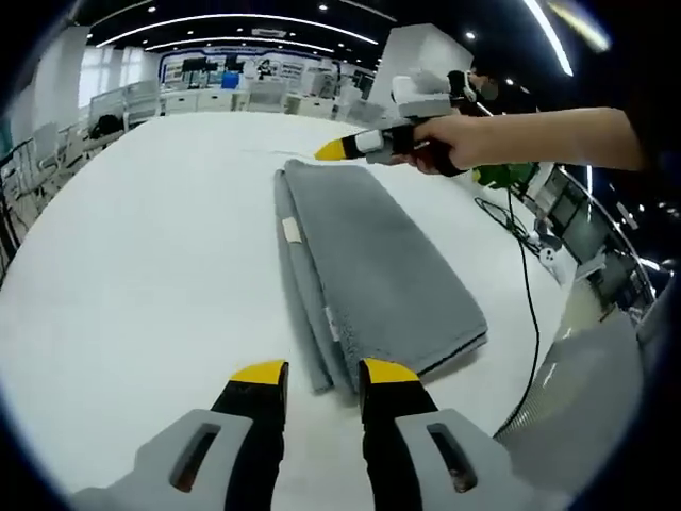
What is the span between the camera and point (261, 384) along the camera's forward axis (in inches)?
3.12

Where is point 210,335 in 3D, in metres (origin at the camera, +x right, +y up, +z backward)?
(-0.093, -0.058, -0.145)

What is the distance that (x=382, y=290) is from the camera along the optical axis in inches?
8.21

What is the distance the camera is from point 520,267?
38.3 cm

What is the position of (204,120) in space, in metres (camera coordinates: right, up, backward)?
(-0.458, 0.491, -0.596)

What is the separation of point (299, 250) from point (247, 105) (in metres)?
2.683

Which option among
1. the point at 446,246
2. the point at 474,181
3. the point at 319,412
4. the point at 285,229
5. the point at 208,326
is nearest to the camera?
the point at 319,412

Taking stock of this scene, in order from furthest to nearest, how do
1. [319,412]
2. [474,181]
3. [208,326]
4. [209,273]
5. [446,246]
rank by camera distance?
[474,181], [446,246], [209,273], [208,326], [319,412]

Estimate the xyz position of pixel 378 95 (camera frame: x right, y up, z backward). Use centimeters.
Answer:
(76.5, 278.4, -305.6)

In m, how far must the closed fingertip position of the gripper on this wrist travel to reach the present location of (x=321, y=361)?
0.042

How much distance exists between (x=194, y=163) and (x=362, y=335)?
1.324 ft

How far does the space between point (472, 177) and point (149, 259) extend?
0.892 meters

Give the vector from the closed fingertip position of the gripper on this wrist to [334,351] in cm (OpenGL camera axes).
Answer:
(0.3, -1.8, -3.3)

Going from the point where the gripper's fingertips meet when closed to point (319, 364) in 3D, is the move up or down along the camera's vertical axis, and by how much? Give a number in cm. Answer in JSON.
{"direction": "down", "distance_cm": 2.8}

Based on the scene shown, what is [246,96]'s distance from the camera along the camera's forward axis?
1.960m

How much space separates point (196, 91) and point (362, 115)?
2037 millimetres

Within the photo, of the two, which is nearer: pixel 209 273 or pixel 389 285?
pixel 209 273

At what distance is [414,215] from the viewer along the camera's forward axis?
380 millimetres

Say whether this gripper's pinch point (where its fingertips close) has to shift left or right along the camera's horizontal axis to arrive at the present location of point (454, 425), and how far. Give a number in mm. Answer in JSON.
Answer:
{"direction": "right", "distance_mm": 42}

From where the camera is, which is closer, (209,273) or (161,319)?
(161,319)

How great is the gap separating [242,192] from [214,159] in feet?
0.503

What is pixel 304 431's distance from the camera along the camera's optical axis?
0.115 meters

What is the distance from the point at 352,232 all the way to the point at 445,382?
19.2 cm

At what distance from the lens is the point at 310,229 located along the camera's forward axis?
24.7cm

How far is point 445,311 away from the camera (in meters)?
0.201

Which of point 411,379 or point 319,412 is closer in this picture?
point 411,379

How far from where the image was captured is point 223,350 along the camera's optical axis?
141 millimetres
